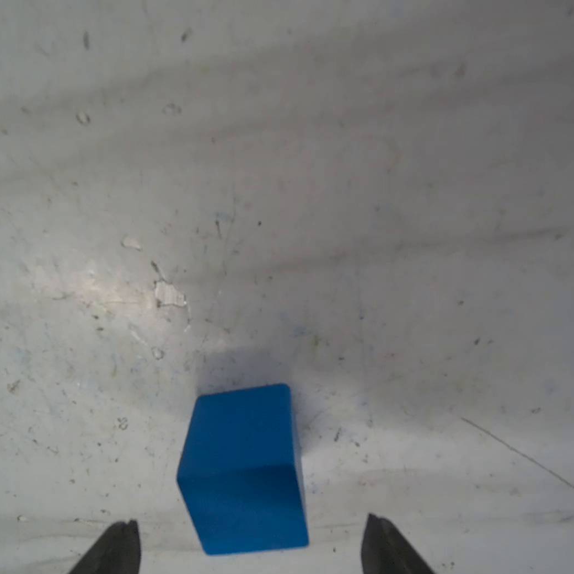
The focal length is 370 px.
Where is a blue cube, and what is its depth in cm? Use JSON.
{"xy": [238, 470], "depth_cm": 8.9}
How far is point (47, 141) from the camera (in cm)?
8.6
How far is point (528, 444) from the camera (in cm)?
11.8
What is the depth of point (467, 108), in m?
0.079
